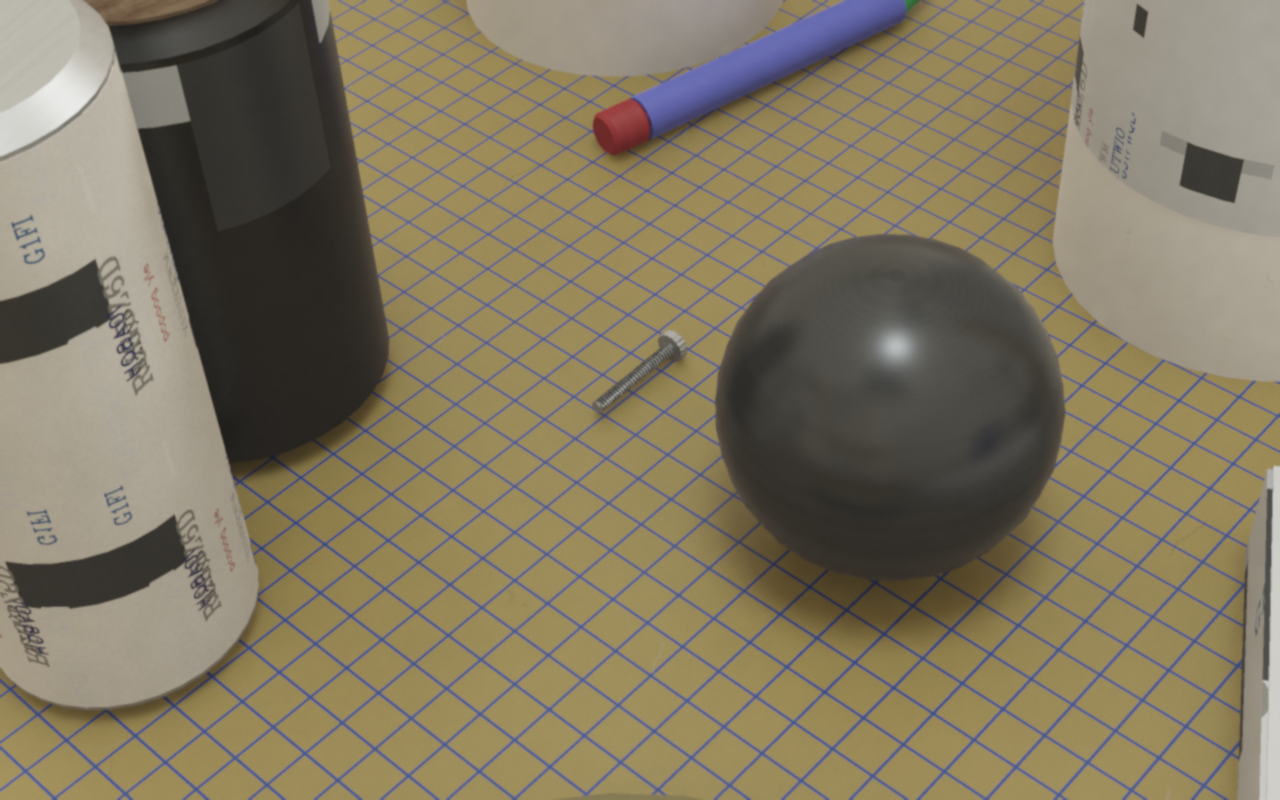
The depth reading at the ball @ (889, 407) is 0.342 m.
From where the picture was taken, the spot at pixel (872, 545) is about 0.353 m away.
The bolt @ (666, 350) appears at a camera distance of 0.432 m.
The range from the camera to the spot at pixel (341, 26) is 0.540 m.
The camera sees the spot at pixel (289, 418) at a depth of 0.407 m.
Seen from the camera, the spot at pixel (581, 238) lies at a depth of 0.468 m.
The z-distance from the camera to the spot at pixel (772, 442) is 0.352 m.
